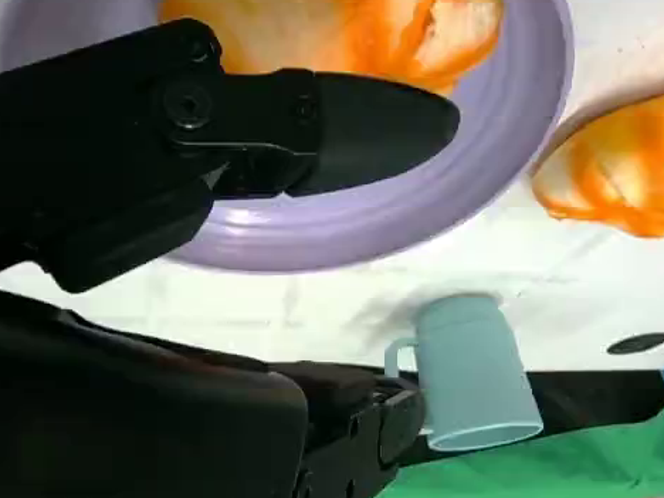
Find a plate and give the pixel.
(495, 146)
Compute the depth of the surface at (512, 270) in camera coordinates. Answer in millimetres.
378 millimeters
